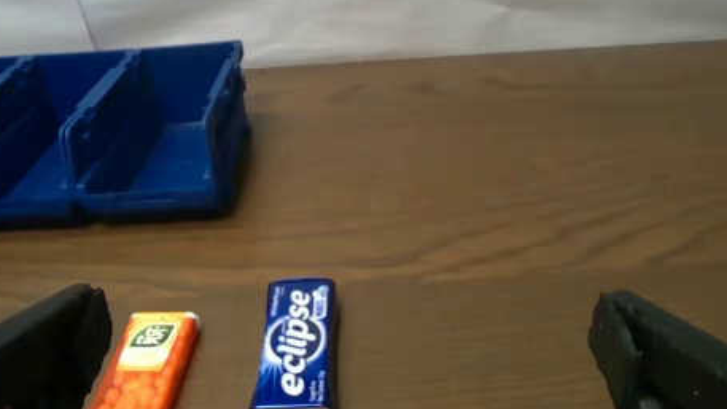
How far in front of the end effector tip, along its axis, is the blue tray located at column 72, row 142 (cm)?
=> Still 22.4 cm.
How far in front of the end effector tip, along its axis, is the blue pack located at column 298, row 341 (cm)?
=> Still 10.6 cm.
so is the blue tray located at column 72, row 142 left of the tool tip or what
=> Yep.
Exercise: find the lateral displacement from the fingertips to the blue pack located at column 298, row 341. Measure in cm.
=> Close to 3.1 cm to the left.
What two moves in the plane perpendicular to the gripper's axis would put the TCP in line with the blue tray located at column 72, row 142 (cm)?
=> Move the gripper 19.3 cm to the left and 9.7 cm down.
